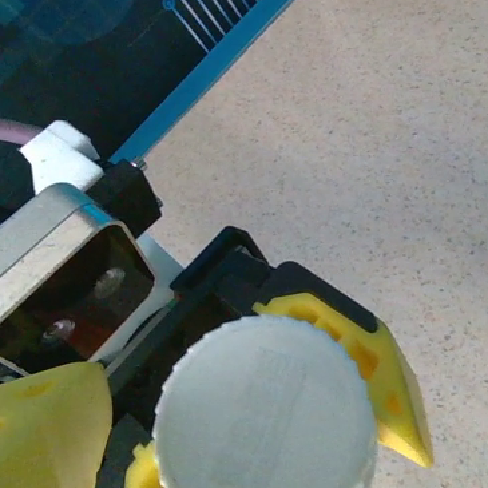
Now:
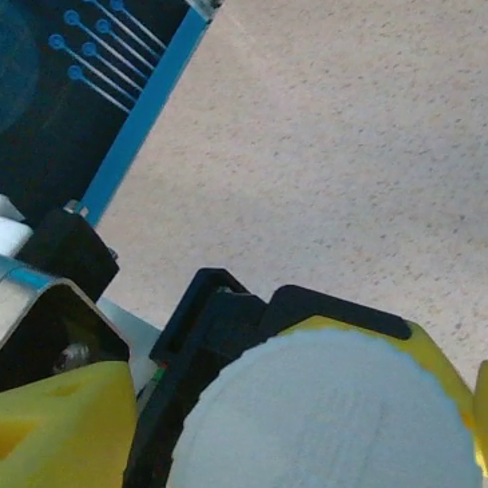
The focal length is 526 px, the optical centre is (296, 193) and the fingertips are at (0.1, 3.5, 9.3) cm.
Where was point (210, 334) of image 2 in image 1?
[220, 284]
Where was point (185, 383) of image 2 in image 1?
[191, 316]
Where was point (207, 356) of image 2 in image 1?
[214, 299]
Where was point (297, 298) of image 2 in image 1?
[295, 275]
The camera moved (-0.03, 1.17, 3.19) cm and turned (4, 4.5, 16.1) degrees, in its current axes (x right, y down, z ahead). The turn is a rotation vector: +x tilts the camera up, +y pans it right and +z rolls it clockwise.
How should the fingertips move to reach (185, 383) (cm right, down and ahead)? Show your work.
Match in image 1: (191, 316)
Lens distortion: small
Without the rotation = (191, 316) rotated by (-4, -4.5, -16.1) degrees = (190, 389)
Shift in y = 389 - 383 = 6 px, too small to triangulate
Estimated depth: about 14.0 cm
Right of the camera = (x - centre x) * depth / focal length = (185 - 296) * 14.0 / 526 = -3.0 cm
Down from the camera = (y - centre y) * depth / focal length = (383 - 193) * 14.0 / 526 = 5.1 cm
From the fingertips = (right, down, depth) - fingertips = (-3.0, 5.1, 14.0) - (0.1, 3.5, 9.3) = (-3.1, 1.6, 4.7) cm
Would the fingertips close on that exact spot? no
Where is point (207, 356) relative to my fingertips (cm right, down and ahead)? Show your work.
Match in image 1: (214, 299)
Lens distortion: small
Without the rotation = (214, 299) rotated by (-4, -4.5, -16.1) degrees = (209, 364)
Shift in y = 364 - 356 = 8 px, too small to triangulate
Estimated depth: about 14.3 cm
Right of the camera = (x - centre x) * depth / focal length = (207 - 296) * 14.3 / 526 = -2.4 cm
Down from the camera = (y - centre y) * depth / focal length = (356 - 193) * 14.3 / 526 = 4.4 cm
From the fingertips = (right, down, depth) - fingertips = (-2.4, 4.4, 14.3) - (0.1, 3.5, 9.3) = (-2.5, 0.9, 5.0) cm
Would the fingertips close on that exact spot? no
